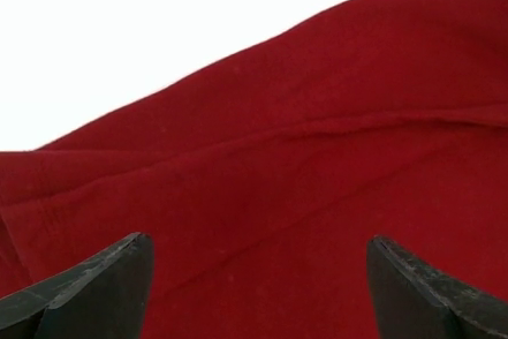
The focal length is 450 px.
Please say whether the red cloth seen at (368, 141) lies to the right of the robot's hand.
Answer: yes
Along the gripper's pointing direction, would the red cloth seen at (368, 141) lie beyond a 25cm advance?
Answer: no
